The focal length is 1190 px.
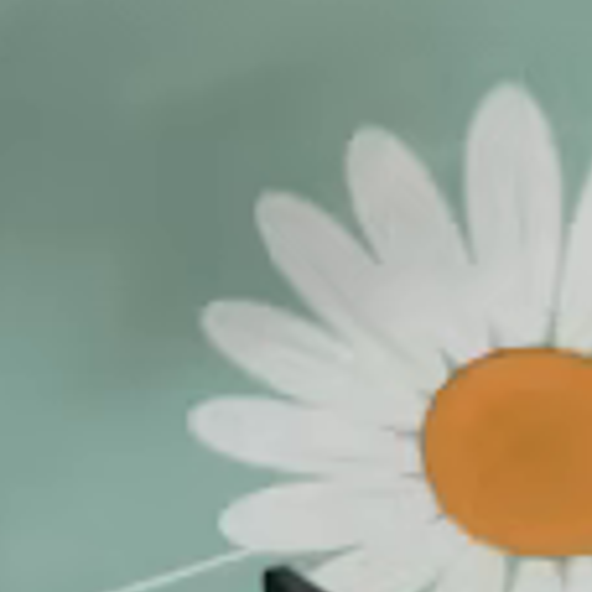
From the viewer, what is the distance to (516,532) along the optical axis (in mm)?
224

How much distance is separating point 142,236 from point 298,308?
3.2cm

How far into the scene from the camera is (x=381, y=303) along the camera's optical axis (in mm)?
216

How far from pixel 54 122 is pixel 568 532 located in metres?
0.120

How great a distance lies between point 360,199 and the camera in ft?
0.692

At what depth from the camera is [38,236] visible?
0.229 metres

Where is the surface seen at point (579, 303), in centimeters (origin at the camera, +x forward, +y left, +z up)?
(20.9, -4.7, -0.2)

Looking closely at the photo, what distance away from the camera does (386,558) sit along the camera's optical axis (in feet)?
0.762

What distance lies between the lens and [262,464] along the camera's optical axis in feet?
0.764

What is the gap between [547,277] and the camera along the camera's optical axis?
0.208m

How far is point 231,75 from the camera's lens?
20.9cm

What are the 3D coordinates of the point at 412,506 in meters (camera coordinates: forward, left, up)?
(0.227, -0.022, -0.040)

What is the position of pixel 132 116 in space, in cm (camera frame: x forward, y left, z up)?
(21.6, 2.9, 3.2)

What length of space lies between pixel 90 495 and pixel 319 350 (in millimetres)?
62

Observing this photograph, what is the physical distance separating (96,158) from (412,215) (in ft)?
0.192

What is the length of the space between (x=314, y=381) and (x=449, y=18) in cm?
6.8

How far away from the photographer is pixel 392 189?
0.209 m

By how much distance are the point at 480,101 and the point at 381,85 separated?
0.016 m
